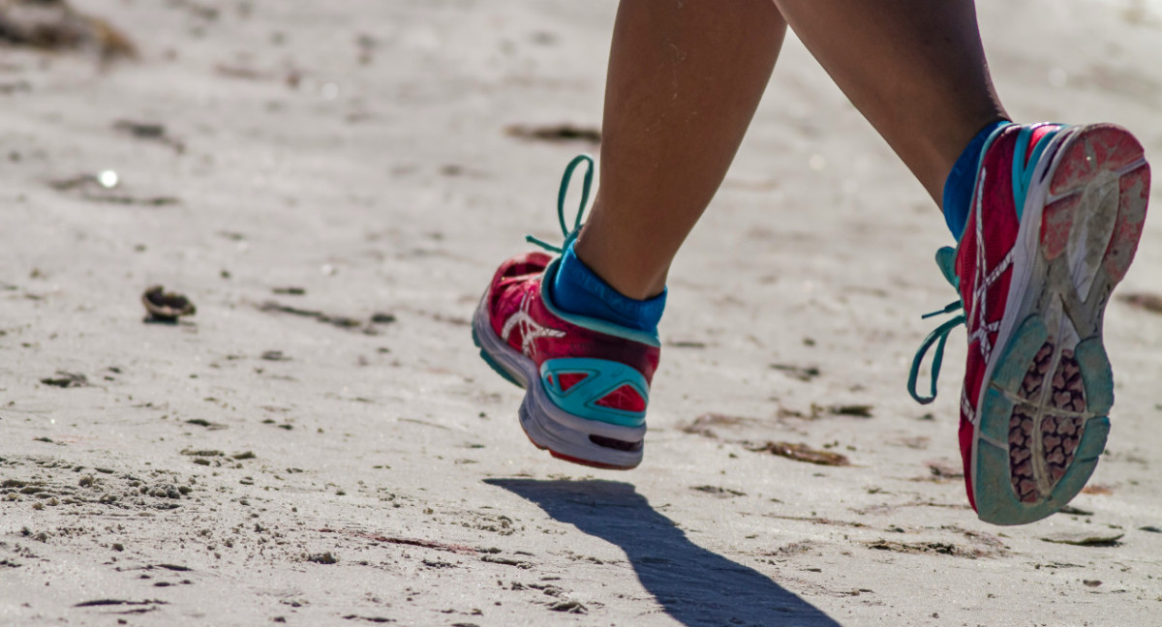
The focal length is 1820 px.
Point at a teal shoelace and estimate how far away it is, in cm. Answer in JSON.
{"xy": [939, 331], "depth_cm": 128.3}
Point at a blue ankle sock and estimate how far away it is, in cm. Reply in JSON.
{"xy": [964, 180], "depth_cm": 114.7}
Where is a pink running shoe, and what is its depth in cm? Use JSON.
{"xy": [1041, 312], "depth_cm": 111.1}
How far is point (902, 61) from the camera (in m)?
1.149
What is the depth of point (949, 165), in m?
1.161
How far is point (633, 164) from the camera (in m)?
1.327
